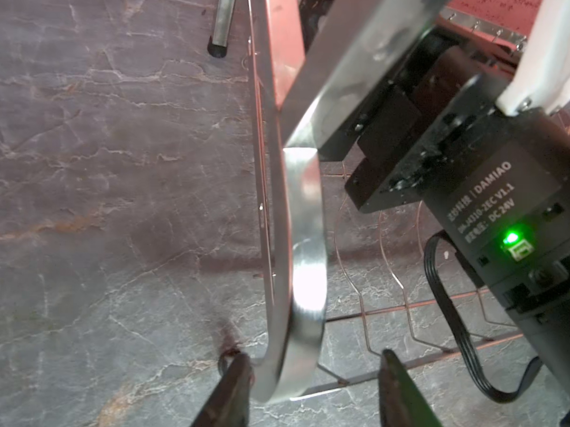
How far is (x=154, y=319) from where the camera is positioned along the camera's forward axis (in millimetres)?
207

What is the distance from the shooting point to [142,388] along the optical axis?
0.196 meters

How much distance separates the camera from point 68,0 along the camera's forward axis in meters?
0.241

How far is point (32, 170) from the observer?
0.206 meters

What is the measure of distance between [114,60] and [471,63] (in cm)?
24.3

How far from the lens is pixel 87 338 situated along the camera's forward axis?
0.194 meters

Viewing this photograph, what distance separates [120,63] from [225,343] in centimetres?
20.1

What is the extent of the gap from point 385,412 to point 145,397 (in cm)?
15.5

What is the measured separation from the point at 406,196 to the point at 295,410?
0.157 m

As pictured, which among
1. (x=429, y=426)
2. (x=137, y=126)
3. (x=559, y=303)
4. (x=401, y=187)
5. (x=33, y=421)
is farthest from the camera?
(x=137, y=126)

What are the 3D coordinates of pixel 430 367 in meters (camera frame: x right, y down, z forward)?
(0.119, 0.115, 0.260)

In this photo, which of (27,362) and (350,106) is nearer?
(350,106)

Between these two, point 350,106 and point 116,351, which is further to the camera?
point 116,351

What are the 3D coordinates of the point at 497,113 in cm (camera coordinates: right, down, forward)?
(7.7, -3.4, 10.7)

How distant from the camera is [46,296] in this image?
193 millimetres

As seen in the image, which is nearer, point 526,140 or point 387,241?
point 526,140

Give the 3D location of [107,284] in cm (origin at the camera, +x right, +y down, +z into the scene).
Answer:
(-10.3, 3.8, 20.3)

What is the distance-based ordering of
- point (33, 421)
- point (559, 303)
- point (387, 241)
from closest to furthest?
1. point (559, 303)
2. point (33, 421)
3. point (387, 241)

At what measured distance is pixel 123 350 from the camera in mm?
198

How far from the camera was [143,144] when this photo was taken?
23.1 centimetres

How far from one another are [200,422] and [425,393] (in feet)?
0.775

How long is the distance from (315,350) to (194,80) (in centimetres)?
22.9

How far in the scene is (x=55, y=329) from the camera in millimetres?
191
